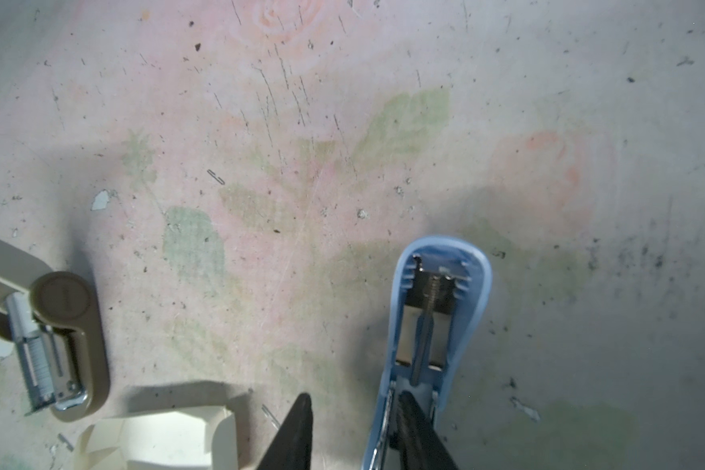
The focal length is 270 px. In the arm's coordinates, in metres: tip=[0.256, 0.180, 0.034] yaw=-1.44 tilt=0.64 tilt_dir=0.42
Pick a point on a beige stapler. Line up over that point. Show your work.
Beige stapler: at (41, 303)
Where the gripper would land: (360, 384)
Offset right in the image ≈ -0.141 m
Offset up in the image ≈ 0.034 m
Image right, in the arm's axes = (cos(yaw), sin(yaw)) = (cos(-1.44), sin(-1.44)) = (0.130, -0.991)
Image up, in the arm's axes = (-sin(yaw), cos(yaw)) = (0.991, 0.130)
Move = offset right × image right + offset up × image up = -0.141 × (0.130, -0.991) + 0.034 × (0.991, 0.130) = (0.015, 0.144) m
Target = tip + move = (0.256, 0.180) + (0.015, 0.144) = (0.271, 0.324) m
Distance to move = √(0.015² + 0.144²) = 0.145 m
Lined up before moving (within 0.02 m)? 0.145 ≥ 0.02, so no
